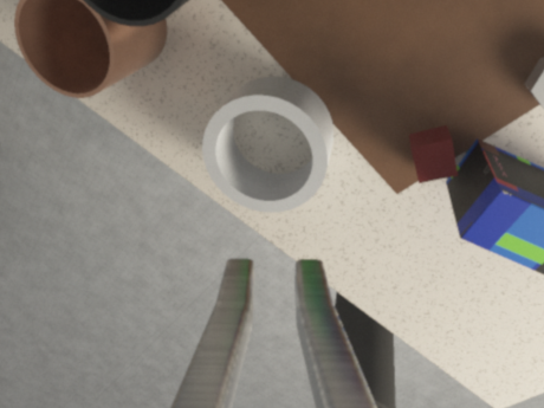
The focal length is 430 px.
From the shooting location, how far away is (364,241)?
1.338 ft

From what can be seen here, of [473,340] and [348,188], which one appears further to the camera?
[473,340]

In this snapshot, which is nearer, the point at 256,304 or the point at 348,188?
the point at 348,188

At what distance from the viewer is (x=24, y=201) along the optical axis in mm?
1667

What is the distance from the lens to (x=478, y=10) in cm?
29.1

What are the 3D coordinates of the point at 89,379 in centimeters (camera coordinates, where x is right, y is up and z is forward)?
(-98.0, -93.9, 226.1)

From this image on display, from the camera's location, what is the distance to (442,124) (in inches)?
13.18

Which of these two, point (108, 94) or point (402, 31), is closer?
point (402, 31)

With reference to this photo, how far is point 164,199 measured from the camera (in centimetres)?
151.3

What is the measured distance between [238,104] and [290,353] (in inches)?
65.07

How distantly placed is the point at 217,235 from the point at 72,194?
0.570 m

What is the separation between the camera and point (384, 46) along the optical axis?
31.4cm

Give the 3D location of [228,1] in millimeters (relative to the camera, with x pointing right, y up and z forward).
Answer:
(-32, 150, 320)

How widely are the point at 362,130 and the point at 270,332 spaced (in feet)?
5.033

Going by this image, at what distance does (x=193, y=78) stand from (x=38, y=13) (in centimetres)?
11.8

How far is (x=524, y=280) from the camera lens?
1.291 ft

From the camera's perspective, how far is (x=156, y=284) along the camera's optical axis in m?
1.755
